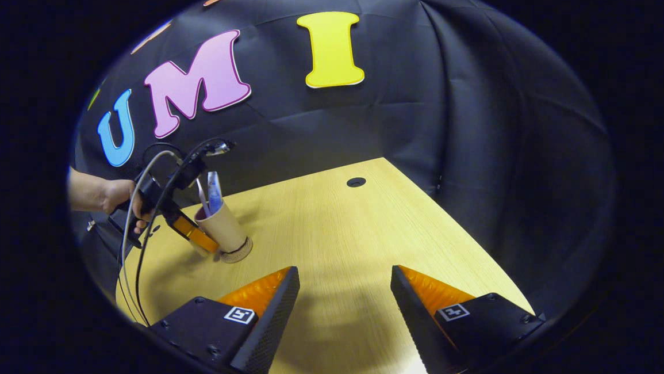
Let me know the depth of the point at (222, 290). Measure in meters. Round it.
0.23

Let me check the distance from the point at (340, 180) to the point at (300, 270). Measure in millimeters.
316

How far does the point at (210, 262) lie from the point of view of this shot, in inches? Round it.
12

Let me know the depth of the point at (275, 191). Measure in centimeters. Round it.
55

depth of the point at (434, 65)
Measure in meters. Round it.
0.39

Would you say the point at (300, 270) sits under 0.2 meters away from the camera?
no

